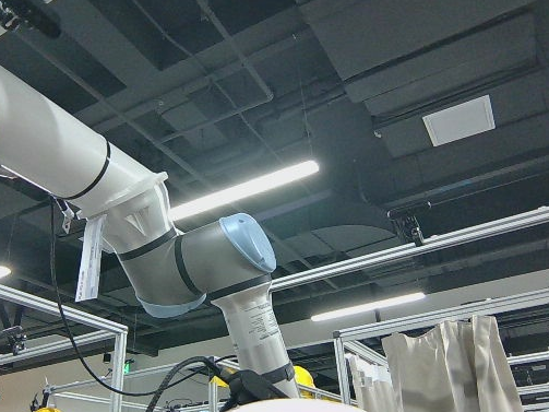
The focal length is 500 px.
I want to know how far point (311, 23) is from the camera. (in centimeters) ~295.8cm
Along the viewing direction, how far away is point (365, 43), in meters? ~3.163m
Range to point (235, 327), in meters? ~0.886m
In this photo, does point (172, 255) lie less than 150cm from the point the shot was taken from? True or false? true
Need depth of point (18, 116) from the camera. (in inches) ~26.0in
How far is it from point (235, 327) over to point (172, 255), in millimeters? ~168mm
